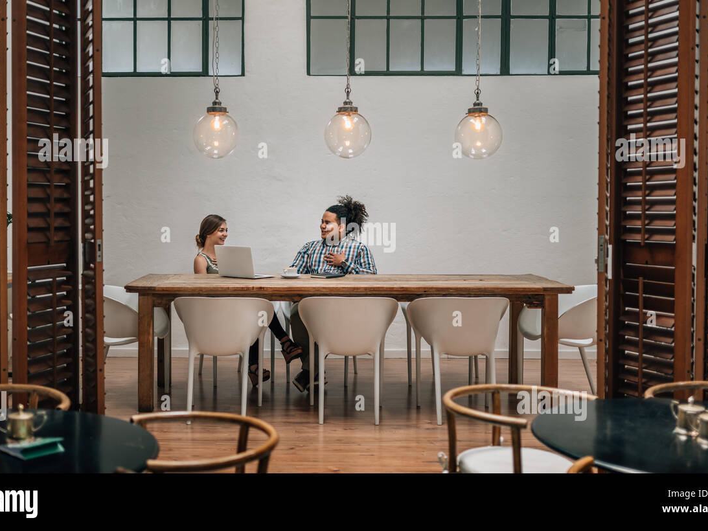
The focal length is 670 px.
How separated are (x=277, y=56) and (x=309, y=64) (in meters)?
0.30

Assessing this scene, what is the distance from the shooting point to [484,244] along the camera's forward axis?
20.6ft

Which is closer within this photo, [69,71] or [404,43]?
[69,71]

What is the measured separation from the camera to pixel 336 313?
399cm

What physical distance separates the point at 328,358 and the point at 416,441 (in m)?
2.69

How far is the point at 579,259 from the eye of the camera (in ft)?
20.6

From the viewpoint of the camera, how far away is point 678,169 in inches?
114

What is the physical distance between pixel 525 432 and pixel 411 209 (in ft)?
9.53

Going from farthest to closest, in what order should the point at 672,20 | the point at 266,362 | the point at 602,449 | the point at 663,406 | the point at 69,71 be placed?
the point at 266,362 > the point at 69,71 > the point at 672,20 > the point at 663,406 > the point at 602,449

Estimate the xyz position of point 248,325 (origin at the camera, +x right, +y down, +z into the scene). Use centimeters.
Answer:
(-63, 36, 401)

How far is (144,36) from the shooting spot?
622 centimetres

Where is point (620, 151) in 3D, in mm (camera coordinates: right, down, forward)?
(1257, -537, 3134)

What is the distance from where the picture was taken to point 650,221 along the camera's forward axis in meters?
3.06

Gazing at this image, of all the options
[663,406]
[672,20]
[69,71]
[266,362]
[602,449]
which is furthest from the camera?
[266,362]

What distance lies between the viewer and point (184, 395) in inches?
187

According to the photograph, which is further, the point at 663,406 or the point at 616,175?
the point at 616,175

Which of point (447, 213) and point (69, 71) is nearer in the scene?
point (69, 71)

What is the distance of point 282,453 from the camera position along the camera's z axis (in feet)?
11.2

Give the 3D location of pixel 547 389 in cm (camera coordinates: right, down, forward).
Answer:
(69, 44, 235)

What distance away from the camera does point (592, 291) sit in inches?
193

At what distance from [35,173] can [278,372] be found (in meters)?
2.73

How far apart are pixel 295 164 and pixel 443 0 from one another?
6.72 feet

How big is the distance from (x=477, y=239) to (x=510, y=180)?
0.63 metres
